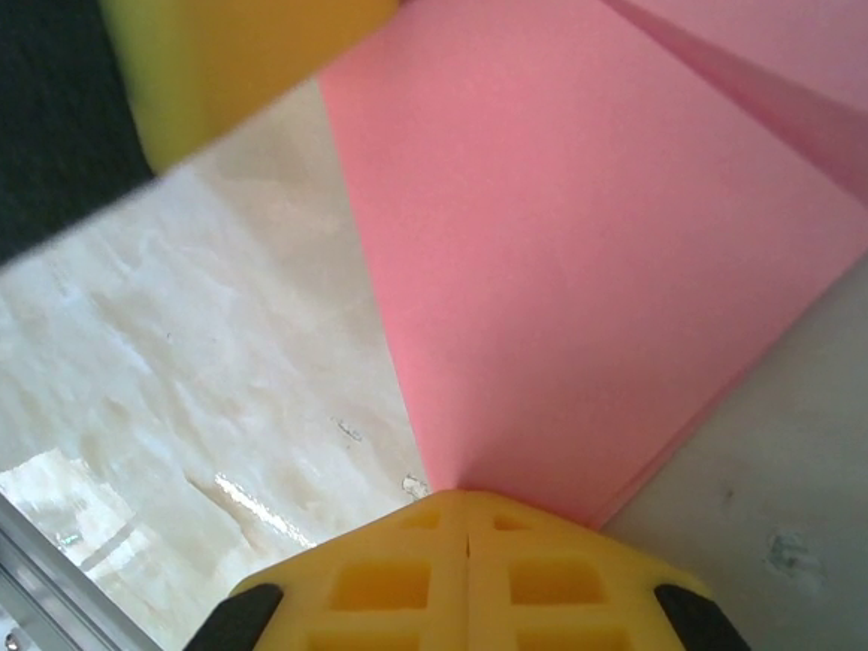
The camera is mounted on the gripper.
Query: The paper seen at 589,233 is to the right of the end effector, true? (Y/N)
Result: Y
